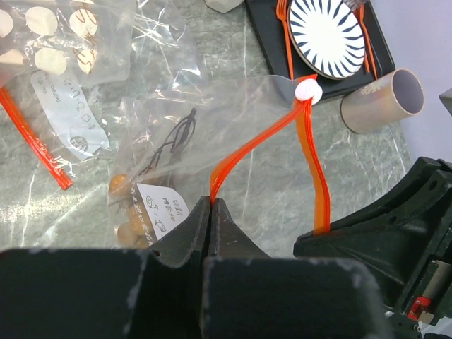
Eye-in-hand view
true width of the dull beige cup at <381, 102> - 79 mm
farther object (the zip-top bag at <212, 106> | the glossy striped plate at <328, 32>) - The glossy striped plate
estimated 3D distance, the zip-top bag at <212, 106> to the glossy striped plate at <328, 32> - 331 mm
